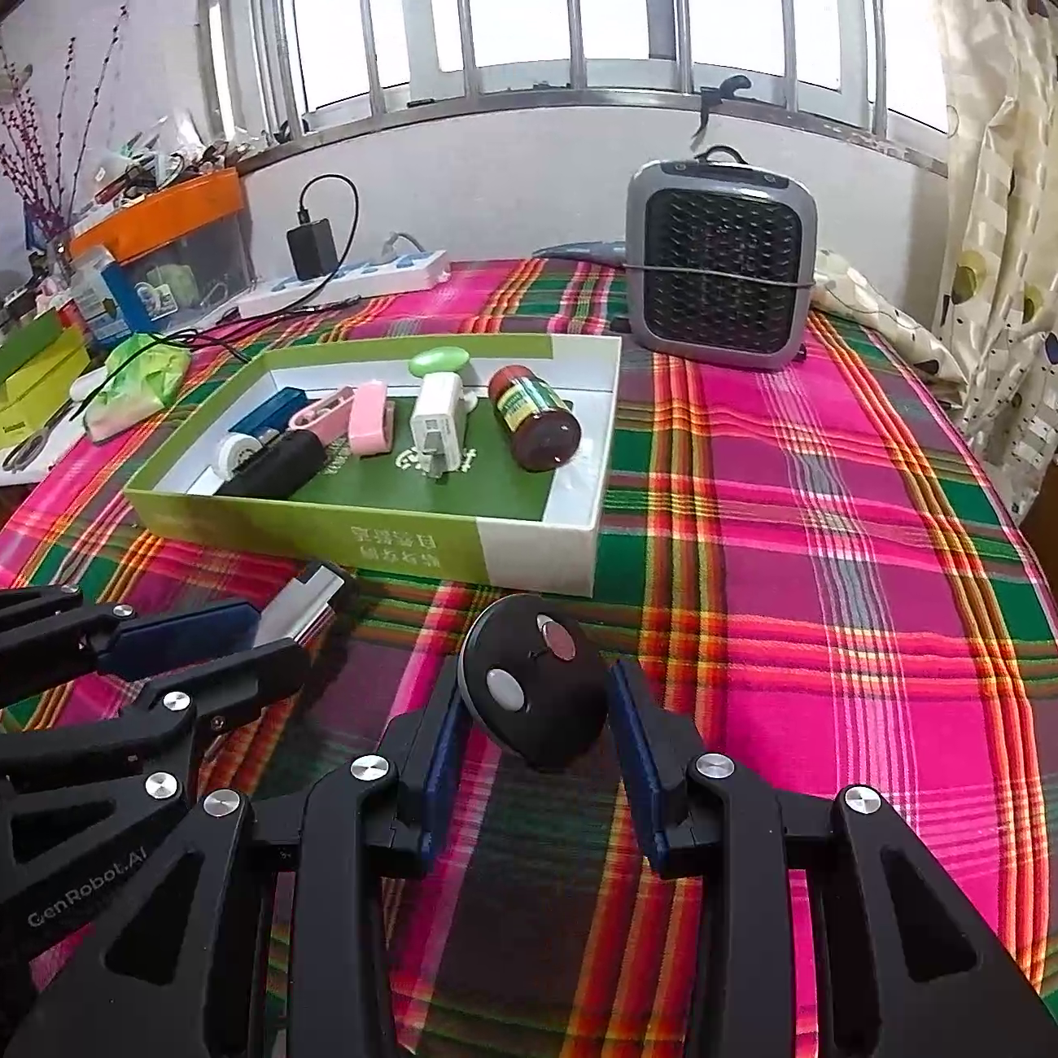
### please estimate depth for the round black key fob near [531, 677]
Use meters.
It's roughly 0.11m from the lens.

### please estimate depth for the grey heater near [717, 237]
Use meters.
It's roughly 0.23m from the lens.

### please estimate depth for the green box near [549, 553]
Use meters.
It's roughly 0.16m from the lens.

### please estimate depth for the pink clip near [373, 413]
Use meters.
It's roughly 0.24m from the lens.

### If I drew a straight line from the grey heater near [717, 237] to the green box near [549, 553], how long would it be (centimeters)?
Close to 22cm.

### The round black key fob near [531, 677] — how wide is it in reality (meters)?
Probably around 0.04m.

